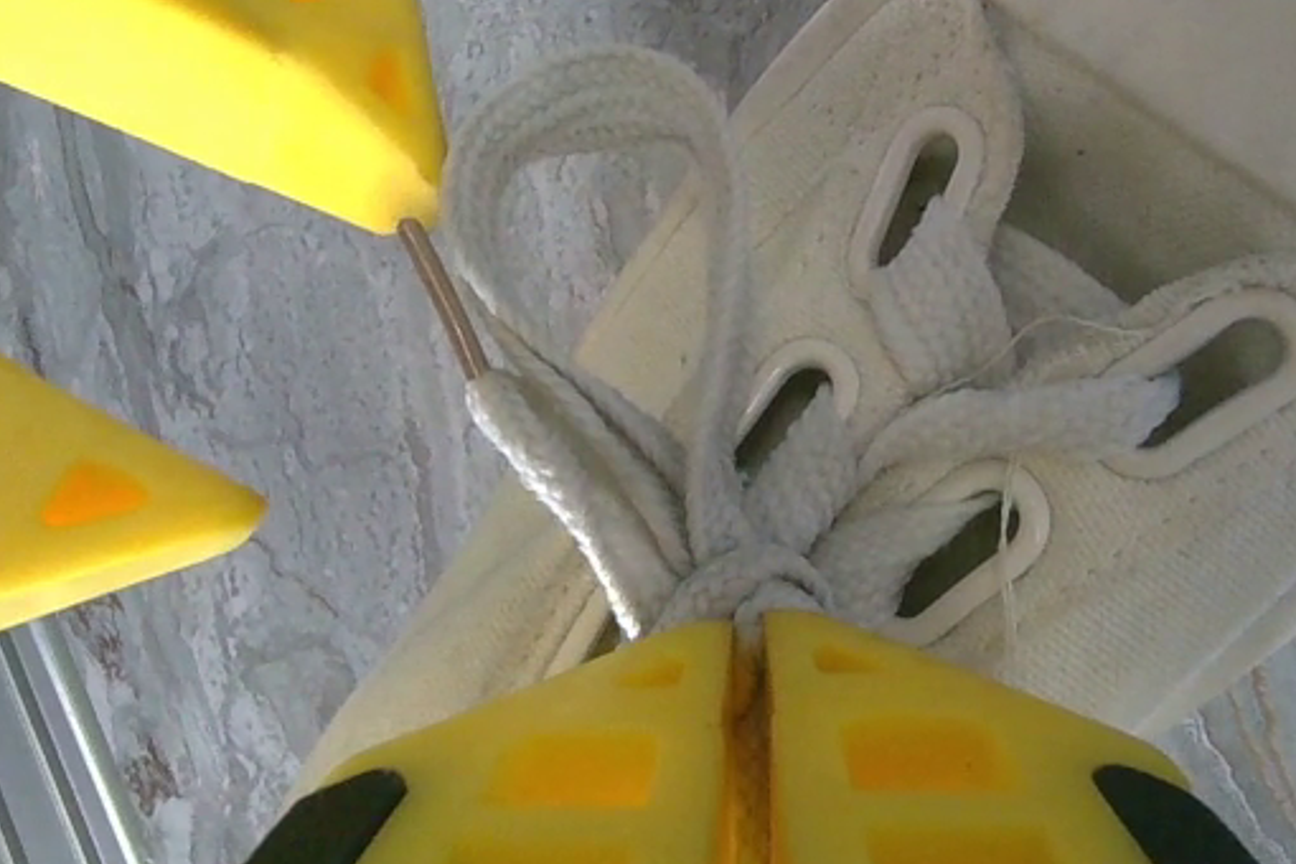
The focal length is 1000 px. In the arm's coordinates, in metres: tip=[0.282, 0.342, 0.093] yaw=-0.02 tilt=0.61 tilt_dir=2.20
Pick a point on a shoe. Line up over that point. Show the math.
Shoe: pixel (1088, 298)
Going straight down, the gripper lands at: (928, 515)
Gap right in the image ≈ 0.029 m
Gap up in the image ≈ 0.035 m
Image right, in the arm's axes = (cos(yaw), sin(yaw)) = (cos(-0.02), sin(-0.02)) = (1.000, -0.020)
Image up, in the arm's axes = (-sin(yaw), cos(yaw)) = (0.020, 1.000)
Move = gap right × image right + gap up × image up = 0.029 × (1.000, -0.020) + 0.035 × (0.020, 1.000) = (0.030, 0.034) m
New position = tip + move = (0.282, 0.342) + (0.030, 0.034) = (0.312, 0.376) m
Length of the move = √(0.030² + 0.034²) = 0.045 m
Lined up to begin with (within 0.02 m)? 0.045 ≥ 0.02, so no
